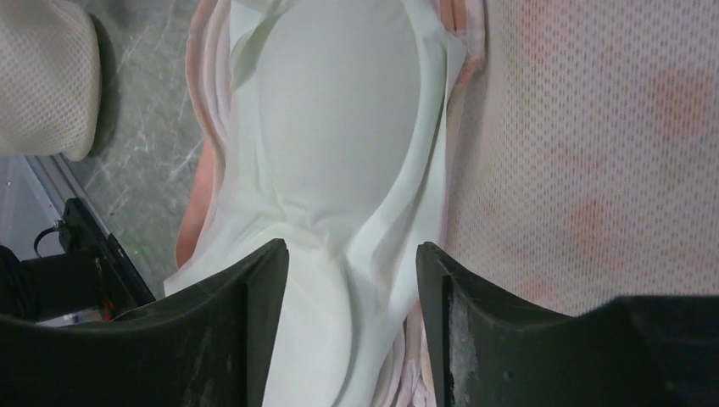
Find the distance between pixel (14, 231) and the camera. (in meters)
approx. 0.547 meters
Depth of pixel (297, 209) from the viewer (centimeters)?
approx. 19.2 centimeters
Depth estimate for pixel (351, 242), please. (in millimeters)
approx. 179 millimeters
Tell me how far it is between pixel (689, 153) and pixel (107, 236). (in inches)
approx. 19.0 inches
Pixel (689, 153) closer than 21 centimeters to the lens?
yes
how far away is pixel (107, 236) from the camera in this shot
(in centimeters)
approx. 39.8 centimeters
